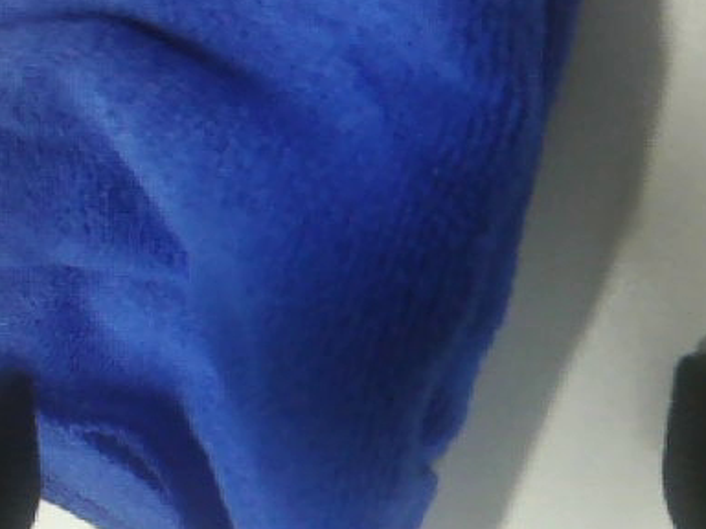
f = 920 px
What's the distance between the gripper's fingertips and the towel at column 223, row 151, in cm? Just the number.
4

